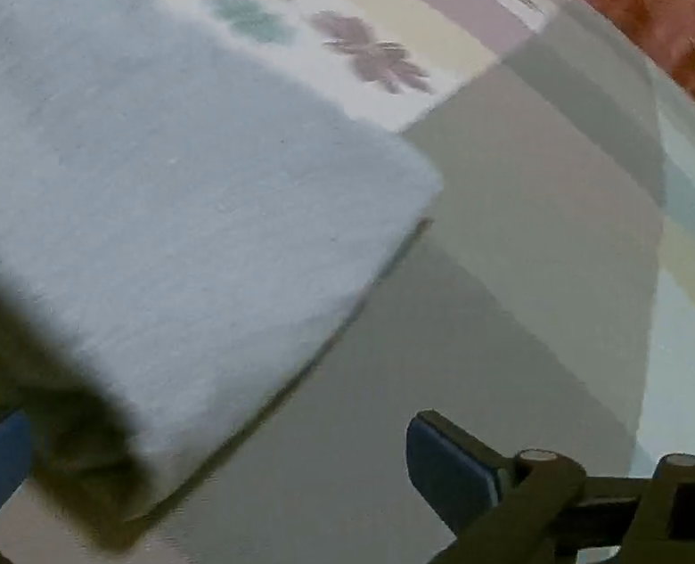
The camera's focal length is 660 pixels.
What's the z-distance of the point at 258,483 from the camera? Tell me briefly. Looks like 23.1 centimetres.
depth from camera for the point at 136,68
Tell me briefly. 29.5 centimetres, roughly.
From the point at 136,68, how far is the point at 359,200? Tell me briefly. Looks like 12.7 centimetres.
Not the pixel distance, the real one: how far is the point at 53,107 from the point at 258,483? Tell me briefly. About 17.2 centimetres apart.
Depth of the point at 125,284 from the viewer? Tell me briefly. 22.1 centimetres.
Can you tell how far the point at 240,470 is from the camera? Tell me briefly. Roughly 23.0 centimetres from the viewpoint.
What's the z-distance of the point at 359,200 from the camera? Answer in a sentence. It's about 33.3 centimetres away.
